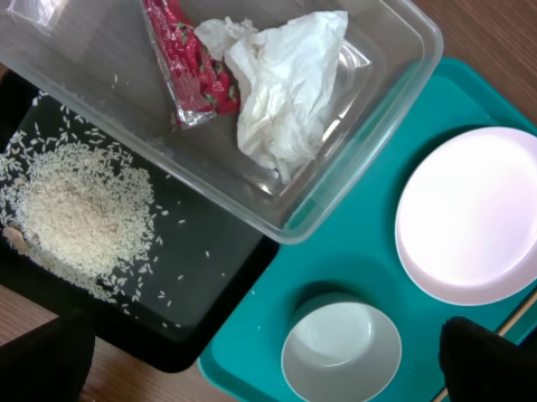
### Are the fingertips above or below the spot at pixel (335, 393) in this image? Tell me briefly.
The fingertips appear above the spot at pixel (335, 393) in the image.

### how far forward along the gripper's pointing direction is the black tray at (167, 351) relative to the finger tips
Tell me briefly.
Approx. 8.0 in.

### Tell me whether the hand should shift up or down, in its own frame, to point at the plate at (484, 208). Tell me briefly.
Move the gripper down.

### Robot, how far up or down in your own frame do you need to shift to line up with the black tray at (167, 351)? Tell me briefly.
Go 9.4 in down.

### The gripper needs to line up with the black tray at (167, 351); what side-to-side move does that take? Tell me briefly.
My estimate is 4.2 in to the left.

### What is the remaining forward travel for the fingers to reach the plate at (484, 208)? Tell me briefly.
10.7 in or so.

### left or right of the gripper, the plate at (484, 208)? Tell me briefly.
Right, as far as I can tell.

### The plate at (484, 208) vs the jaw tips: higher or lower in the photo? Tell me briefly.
In the photo, the plate at (484, 208) appears higher than the jaw tips.

